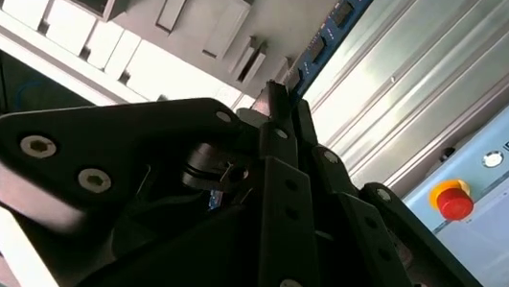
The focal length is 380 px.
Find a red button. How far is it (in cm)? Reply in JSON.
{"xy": [455, 205], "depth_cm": 33.1}
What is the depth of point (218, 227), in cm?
8.3
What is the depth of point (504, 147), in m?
0.320
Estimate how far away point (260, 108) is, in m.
0.156
